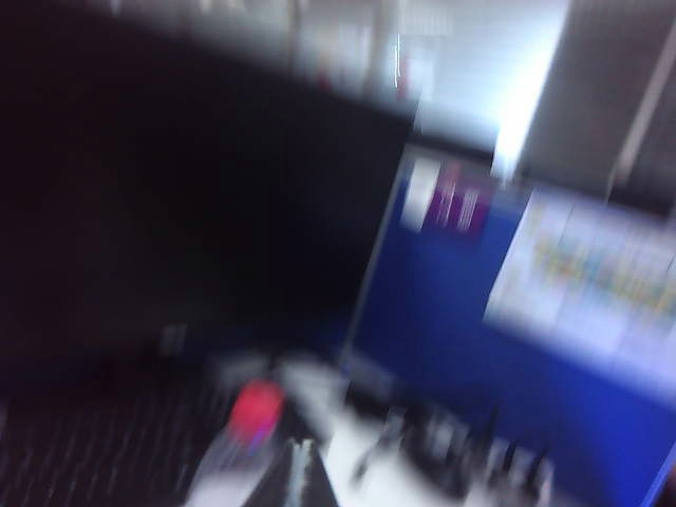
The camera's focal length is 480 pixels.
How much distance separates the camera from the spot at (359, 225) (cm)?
70.4 cm.
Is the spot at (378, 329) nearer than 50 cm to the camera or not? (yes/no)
No.
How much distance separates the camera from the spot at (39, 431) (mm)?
500 mm.
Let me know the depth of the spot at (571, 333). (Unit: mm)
737 mm.
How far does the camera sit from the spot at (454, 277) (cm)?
88.4 cm.
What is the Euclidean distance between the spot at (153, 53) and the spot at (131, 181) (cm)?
11.5 cm.
